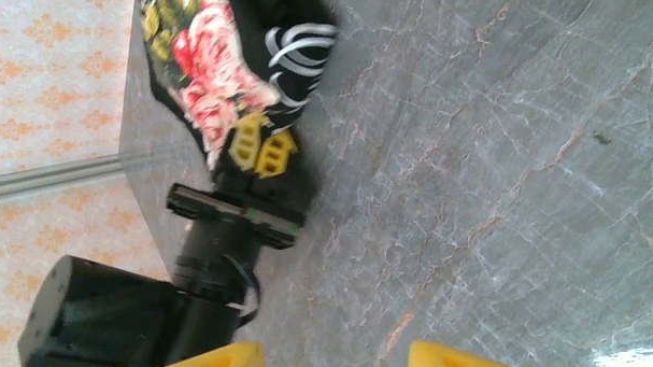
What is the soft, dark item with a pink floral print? A piece of patterned fabric
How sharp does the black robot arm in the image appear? Somewhat blurred
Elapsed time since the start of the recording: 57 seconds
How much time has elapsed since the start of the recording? 57 seconds
What distance along the pointing axis separates the jaws from the spot near x=217, y=66? (in inches) roughly 10.9 inches
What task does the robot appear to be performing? A robot arm appears to be gripping or moving a piece of cloth on a table.
With depth held fixed, what translation aligns the gripper with the spot near x=217, y=66? (in inches) left by 3.7 inches / up by 0.9 inches
